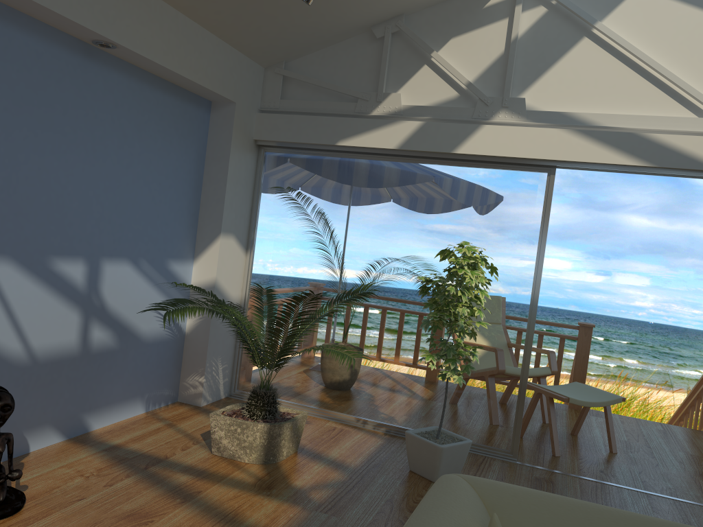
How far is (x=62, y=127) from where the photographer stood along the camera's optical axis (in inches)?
125

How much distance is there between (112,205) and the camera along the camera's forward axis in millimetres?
3578

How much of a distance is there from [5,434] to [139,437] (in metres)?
1.07

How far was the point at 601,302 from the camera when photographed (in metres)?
9.98

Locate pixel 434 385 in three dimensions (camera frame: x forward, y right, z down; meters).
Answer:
(4.27, 0.58, 0.86)

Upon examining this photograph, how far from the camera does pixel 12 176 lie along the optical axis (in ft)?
9.58

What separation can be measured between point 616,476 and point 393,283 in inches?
76.9

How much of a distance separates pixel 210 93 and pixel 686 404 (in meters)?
5.99

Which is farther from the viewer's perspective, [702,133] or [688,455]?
[688,455]

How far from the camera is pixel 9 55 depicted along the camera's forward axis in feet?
9.25

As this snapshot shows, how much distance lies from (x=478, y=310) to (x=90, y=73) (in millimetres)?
2519

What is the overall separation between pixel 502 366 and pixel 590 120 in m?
1.70

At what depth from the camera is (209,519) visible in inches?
108

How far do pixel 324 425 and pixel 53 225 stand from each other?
2.23 m

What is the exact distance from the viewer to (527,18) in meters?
4.06

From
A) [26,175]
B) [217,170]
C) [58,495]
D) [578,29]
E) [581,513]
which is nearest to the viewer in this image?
[581,513]

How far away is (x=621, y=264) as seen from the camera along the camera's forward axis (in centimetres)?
989

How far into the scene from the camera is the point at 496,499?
70.0 inches

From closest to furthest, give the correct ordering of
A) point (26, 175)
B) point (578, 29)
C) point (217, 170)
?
point (26, 175), point (578, 29), point (217, 170)

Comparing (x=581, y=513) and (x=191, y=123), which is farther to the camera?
(x=191, y=123)

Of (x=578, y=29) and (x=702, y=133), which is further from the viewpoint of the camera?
(x=578, y=29)

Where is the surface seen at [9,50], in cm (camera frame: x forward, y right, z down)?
(282, -158, -99)

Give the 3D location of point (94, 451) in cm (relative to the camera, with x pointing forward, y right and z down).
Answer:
(336, -142, 104)
